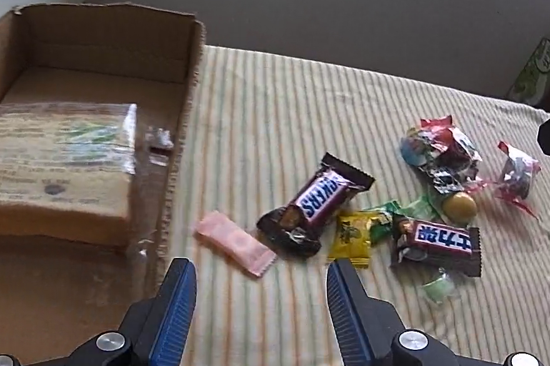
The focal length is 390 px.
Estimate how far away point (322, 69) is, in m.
0.371
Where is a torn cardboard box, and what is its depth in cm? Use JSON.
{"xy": [30, 307], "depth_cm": 16.7}
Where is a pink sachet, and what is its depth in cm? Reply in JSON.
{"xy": [214, 228], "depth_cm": 22.8}
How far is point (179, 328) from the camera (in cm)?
9.1
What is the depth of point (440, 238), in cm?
23.9
